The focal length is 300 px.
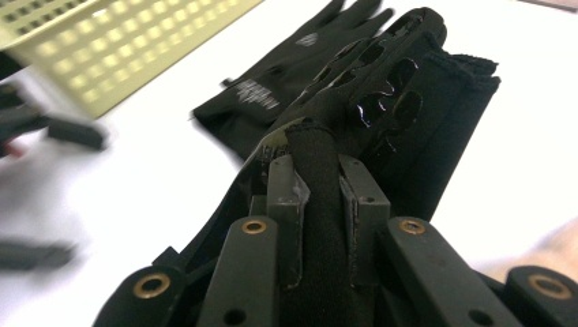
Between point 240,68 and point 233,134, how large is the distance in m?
0.087

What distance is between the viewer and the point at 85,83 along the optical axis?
9.40 inches

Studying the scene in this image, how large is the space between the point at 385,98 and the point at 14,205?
27.4 cm

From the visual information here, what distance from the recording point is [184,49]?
0.289 meters

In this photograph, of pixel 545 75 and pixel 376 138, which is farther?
pixel 545 75

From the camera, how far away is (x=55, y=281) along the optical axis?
187 mm

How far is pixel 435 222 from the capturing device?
16.9cm

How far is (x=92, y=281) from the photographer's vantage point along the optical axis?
184 mm

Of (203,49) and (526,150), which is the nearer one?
(526,150)

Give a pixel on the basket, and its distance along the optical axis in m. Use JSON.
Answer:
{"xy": [116, 48], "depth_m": 0.243}

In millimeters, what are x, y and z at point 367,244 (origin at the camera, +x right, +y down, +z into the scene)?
(20, 20, 74)

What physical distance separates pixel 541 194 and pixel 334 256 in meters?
0.165

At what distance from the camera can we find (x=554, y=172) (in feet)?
0.573

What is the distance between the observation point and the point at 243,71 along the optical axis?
269 millimetres

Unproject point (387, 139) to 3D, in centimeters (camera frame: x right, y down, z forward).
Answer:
(3.9, -1.0, 11.7)

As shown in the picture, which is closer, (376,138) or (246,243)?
(246,243)

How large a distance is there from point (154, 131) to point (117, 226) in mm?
82

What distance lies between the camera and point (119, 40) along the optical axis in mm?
241
